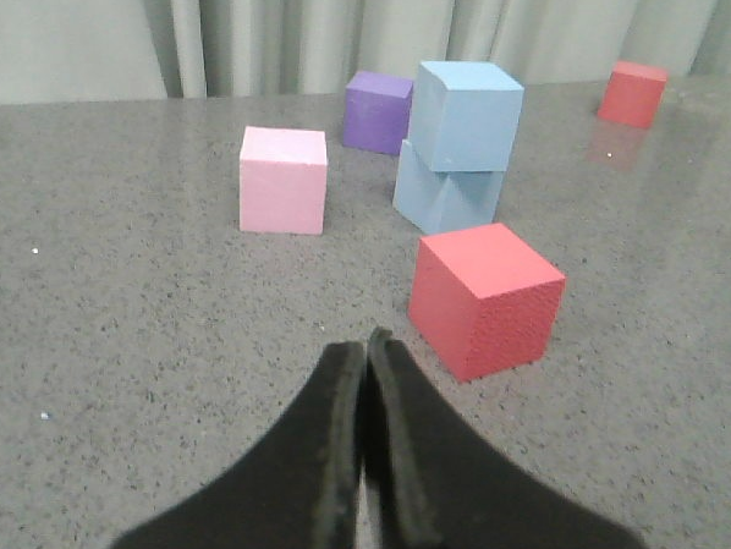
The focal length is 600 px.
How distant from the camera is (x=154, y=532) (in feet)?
0.202

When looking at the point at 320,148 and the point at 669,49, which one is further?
the point at 669,49

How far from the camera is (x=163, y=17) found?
2.046ft

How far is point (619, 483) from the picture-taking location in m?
0.300

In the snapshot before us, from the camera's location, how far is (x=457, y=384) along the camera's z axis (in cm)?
34.2

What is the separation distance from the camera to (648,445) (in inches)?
12.65

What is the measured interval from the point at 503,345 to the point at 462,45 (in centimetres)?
55.8

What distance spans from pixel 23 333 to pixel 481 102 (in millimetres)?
315

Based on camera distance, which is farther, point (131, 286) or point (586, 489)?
point (131, 286)

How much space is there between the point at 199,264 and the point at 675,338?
320 millimetres

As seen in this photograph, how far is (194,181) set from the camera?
1.662 ft

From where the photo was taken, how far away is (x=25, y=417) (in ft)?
0.974

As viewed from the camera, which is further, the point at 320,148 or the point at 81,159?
the point at 81,159

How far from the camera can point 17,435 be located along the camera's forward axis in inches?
11.34

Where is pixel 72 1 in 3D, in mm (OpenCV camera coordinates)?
(-282, -262, 567)

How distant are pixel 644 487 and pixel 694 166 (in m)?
0.459

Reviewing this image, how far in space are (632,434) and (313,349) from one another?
0.588 ft

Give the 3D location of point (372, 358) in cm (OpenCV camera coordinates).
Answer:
(0.1, 1.6, 11.2)

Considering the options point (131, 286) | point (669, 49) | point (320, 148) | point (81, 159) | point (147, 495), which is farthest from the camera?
point (669, 49)

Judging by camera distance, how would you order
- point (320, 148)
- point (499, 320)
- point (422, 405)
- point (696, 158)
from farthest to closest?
point (696, 158) > point (320, 148) > point (499, 320) > point (422, 405)

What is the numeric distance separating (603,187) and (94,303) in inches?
17.98

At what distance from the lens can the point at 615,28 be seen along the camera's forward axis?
2.826 feet

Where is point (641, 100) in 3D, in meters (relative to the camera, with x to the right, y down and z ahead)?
(0.331, -0.209, 0.716)
